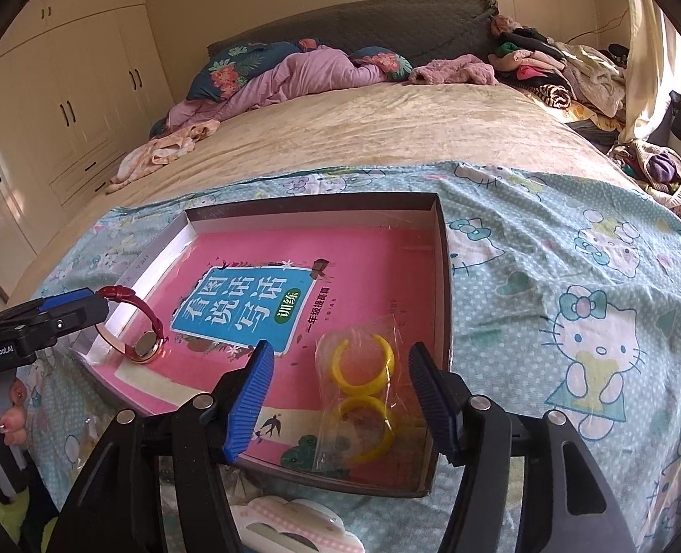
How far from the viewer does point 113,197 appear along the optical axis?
2.370 ft

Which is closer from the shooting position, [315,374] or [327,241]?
[315,374]

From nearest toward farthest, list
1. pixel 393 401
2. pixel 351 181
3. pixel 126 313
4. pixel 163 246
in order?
pixel 393 401
pixel 126 313
pixel 163 246
pixel 351 181

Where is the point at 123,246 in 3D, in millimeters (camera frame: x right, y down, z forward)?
(-363, -51, 363)

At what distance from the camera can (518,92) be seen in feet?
2.656

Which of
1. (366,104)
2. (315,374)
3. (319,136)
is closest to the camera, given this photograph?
(315,374)

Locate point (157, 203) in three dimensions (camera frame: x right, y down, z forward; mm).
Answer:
(-366, -146, 460)

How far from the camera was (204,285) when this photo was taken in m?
0.249

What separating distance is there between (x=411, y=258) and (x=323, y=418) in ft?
0.472

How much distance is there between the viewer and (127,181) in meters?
0.790

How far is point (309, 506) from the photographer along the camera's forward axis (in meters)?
0.090

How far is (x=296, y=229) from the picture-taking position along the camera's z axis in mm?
284

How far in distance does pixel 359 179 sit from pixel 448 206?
0.411 ft

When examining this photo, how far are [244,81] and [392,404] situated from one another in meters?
1.504

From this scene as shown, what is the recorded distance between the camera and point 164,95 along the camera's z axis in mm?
1954

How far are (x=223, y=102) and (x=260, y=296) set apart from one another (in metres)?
1.410

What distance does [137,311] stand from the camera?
0.790 feet

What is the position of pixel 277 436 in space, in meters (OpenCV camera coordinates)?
(-0.036, 0.091, 0.137)

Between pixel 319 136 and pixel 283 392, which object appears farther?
pixel 319 136

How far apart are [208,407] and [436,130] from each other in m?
0.575

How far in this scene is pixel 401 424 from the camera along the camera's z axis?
13.1 cm

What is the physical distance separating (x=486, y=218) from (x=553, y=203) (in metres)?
0.112
